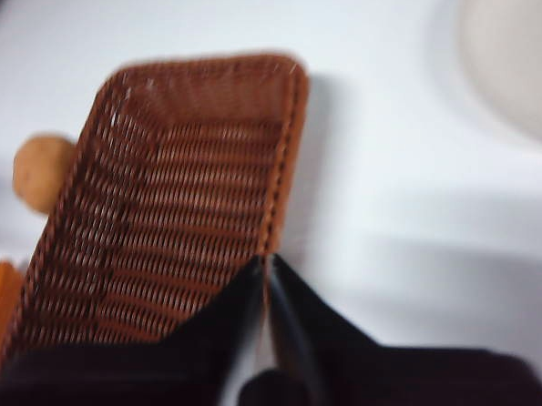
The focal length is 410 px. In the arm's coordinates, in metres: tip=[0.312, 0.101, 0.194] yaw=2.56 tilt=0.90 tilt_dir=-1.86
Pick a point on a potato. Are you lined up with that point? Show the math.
Potato: at (44, 171)
Where the gripper would land, going straight down: (348, 335)
Error right in the image ~ -0.234 m
Error up in the image ~ 0.131 m
Image right, in the arm's axes = (cos(yaw), sin(yaw)) = (cos(2.56), sin(2.56)) = (-0.836, 0.549)
Image up, in the arm's axes = (-sin(yaw), cos(yaw)) = (-0.549, -0.836)
Move = error right * image right + error up * image up = -0.234 * (-0.836, 0.549) + 0.131 * (-0.549, -0.836) = (0.124, -0.238) m
Goal = tip + move = (0.312, 0.101) + (0.124, -0.238) = (0.436, -0.137) m
Distance to move = sqrt(0.124**2 + (-0.238)**2) = 0.268 m
Lined up (within 0.02 m)? 0.268 >= 0.02, so no
